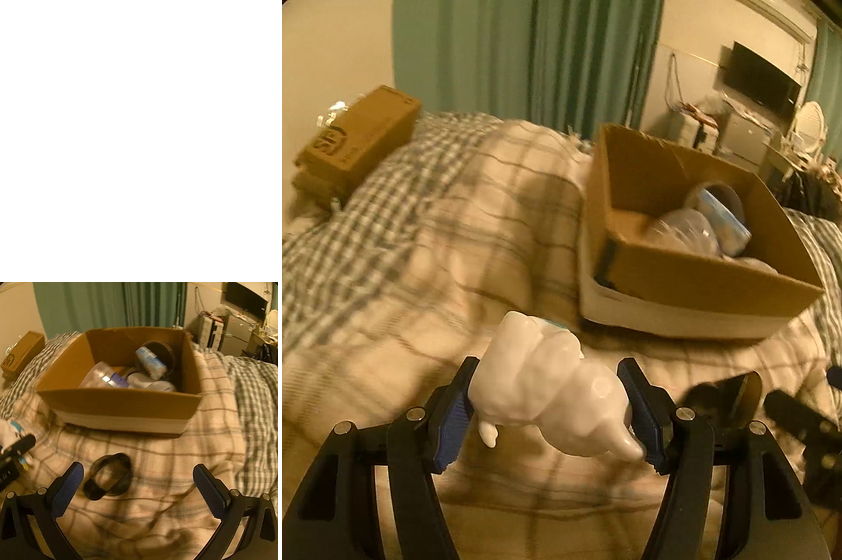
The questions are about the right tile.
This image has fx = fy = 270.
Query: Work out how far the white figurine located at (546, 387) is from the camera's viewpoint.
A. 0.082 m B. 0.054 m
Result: A
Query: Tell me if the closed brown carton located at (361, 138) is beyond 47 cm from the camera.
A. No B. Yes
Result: A
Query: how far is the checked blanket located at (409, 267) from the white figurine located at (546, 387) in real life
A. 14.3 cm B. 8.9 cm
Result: A
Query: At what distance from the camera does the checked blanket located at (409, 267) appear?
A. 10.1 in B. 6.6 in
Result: B
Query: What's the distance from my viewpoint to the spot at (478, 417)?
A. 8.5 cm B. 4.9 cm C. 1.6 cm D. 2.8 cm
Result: A
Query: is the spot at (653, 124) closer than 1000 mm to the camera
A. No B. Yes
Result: A
